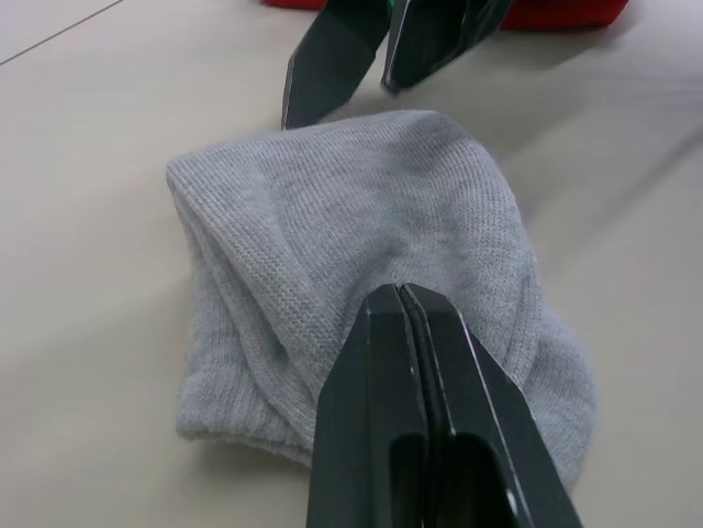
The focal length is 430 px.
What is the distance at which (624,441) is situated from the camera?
3.60 inches

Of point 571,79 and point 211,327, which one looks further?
point 571,79

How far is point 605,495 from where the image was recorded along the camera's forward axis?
0.284ft

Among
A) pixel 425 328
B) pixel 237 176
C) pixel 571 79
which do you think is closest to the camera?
pixel 425 328

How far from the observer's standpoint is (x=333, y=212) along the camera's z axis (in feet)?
0.373

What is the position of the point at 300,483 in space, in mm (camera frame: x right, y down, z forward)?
(-10, 44, 85)

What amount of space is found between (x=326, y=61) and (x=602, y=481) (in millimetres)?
160

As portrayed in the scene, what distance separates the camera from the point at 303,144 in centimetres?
12.3

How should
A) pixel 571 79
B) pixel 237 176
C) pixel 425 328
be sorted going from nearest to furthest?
pixel 425 328, pixel 237 176, pixel 571 79

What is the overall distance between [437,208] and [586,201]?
6.6 cm

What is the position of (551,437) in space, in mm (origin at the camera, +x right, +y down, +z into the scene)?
(43, 37, 92)

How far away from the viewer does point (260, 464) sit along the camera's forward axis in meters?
0.087

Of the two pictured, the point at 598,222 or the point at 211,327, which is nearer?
the point at 211,327

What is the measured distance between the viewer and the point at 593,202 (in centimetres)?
14.9

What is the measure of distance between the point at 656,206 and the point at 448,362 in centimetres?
13.1

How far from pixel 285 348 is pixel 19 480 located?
66mm

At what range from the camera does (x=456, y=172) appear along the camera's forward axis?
119 millimetres

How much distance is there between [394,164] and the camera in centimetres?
12.6

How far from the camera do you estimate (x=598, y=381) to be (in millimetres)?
97

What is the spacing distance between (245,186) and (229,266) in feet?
0.067

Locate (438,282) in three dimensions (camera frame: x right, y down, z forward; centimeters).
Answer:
(2.2, 0.5, 10.7)

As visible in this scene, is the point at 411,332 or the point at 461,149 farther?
the point at 461,149

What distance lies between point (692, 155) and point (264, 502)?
198 mm
